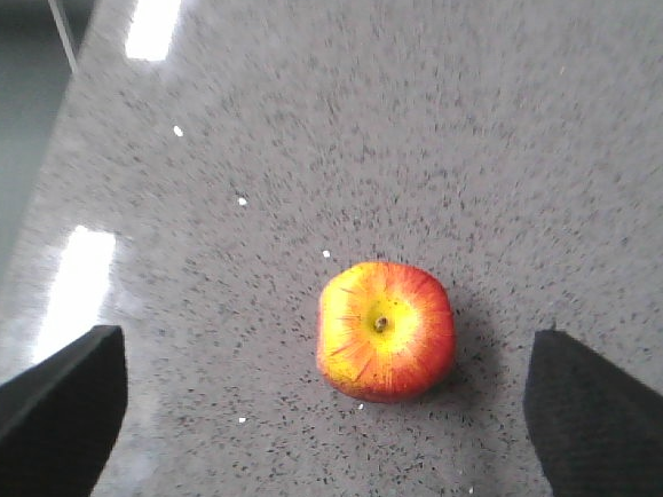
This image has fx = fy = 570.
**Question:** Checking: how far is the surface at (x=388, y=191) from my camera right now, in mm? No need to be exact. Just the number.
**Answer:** 358

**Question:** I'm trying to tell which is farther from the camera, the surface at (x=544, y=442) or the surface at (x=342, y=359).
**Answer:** surface at (x=342, y=359)

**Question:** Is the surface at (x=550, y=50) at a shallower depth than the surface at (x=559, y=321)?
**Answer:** no

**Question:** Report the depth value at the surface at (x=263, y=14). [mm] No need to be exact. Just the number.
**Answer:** 409

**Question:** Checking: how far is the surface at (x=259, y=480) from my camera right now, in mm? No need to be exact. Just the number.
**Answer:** 302

